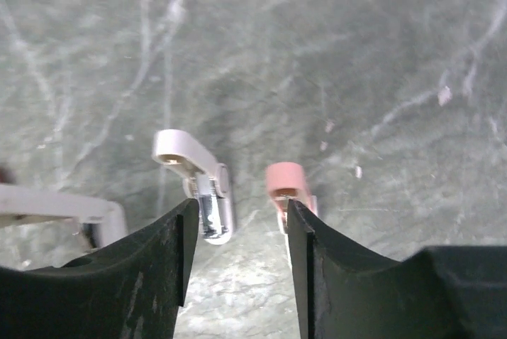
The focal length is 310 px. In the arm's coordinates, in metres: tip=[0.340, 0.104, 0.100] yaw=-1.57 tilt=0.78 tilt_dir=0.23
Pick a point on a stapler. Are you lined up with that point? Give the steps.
Stapler: pixel (179, 152)
Spot straight below the gripper: (274, 179)
Offset right in the picture ≈ -0.044 m
Offset up in the picture ≈ 0.025 m
Picture right, in the arm's axes = (cos(yaw), sin(yaw)) = (cos(-1.57), sin(-1.57)) = (0.001, -1.000)
Picture up, in the arm's axes = (-sin(yaw), cos(yaw)) = (1.000, 0.001)
Move = offset right * picture right + offset up * picture up = -0.044 * (0.001, -1.000) + 0.025 * (1.000, 0.001) = (0.025, 0.044) m
Target = tip + move = (0.340, 0.104) + (0.025, 0.044) = (0.365, 0.148) m
Distance to move = sqrt(0.025^2 + 0.044^2) = 0.051 m
Lined up (within 0.02 m)? 0.051 >= 0.02, so no
